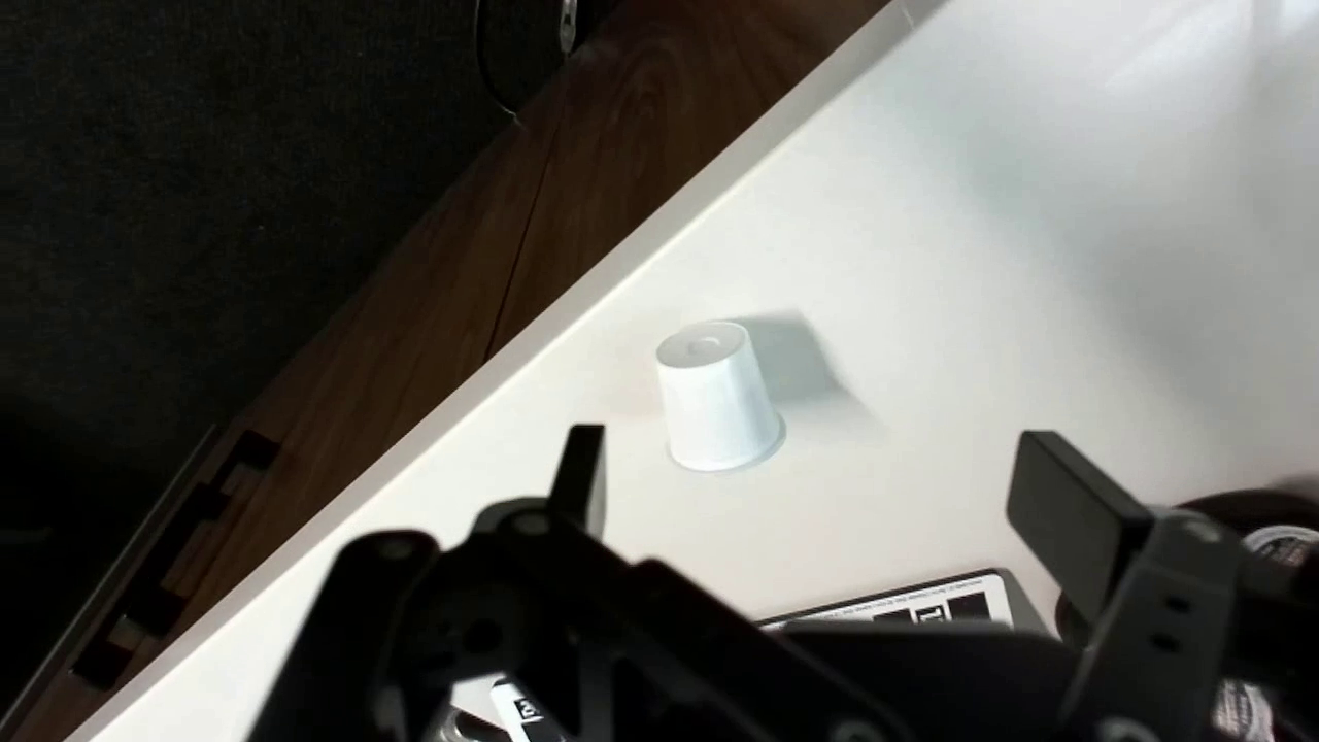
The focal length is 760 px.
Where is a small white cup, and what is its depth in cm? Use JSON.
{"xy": [725, 424], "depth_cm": 28.8}
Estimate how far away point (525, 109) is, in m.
1.045
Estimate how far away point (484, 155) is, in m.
1.038
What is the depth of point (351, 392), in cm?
65.4
